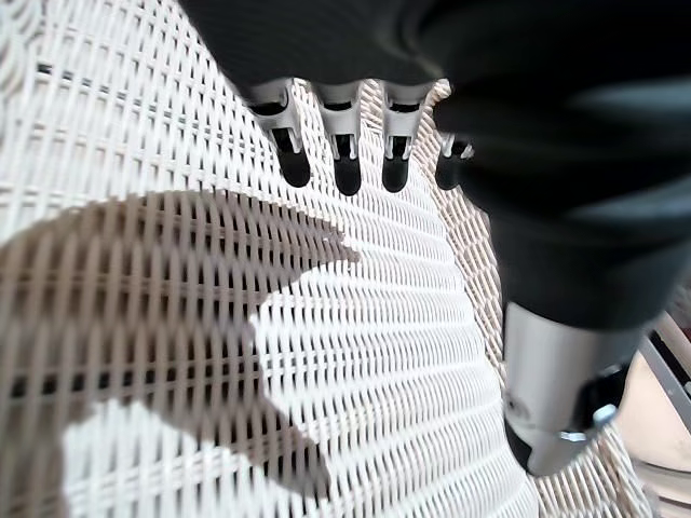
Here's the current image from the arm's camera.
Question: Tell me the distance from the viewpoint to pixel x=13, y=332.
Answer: 9.5 cm

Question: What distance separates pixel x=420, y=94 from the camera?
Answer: 10.9 cm

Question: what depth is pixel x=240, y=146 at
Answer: 18.3 cm

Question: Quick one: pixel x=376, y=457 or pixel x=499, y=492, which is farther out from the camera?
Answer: pixel x=499, y=492

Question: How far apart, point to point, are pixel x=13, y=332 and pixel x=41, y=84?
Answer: 9.3 cm

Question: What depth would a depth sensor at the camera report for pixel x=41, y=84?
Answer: 12.2 cm

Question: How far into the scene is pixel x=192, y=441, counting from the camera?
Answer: 11.6 cm

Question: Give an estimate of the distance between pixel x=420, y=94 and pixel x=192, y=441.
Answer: 13.8 cm

